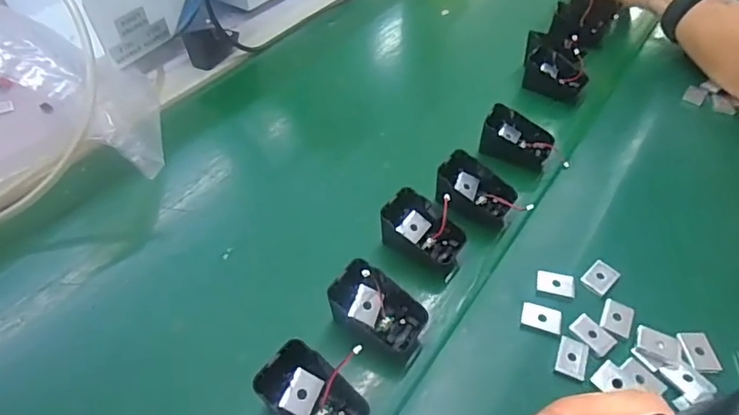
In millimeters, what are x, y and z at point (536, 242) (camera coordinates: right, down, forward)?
(142, 30, 447)

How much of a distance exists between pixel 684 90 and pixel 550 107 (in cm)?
15.3

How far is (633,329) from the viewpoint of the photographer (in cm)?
38.0

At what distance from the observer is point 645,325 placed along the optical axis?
38.1 centimetres

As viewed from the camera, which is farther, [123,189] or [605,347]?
[123,189]

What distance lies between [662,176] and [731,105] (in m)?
0.155

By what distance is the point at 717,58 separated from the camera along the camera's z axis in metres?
0.571

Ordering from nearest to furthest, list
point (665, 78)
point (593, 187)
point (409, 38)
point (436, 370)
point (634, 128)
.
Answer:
1. point (436, 370)
2. point (593, 187)
3. point (634, 128)
4. point (665, 78)
5. point (409, 38)

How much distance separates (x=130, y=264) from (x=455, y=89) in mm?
822

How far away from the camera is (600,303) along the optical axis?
0.396 m

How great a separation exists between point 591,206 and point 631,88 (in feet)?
0.702

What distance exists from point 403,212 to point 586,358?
0.566 feet

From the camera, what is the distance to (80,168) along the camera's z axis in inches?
19.87

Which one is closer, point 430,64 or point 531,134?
point 531,134

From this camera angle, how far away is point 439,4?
3.415 ft

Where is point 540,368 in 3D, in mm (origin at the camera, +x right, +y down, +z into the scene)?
(118, 112, 364)

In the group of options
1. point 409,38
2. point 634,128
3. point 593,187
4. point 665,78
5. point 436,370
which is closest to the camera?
point 436,370

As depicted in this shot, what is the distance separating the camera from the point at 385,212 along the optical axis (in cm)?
42.3

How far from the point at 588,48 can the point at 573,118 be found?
154 mm

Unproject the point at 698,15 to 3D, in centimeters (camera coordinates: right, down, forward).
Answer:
(36.7, -21.4, 58.8)

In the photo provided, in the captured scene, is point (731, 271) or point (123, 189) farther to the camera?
point (123, 189)

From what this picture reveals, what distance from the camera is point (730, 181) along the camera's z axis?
498 millimetres

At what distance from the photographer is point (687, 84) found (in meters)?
0.602
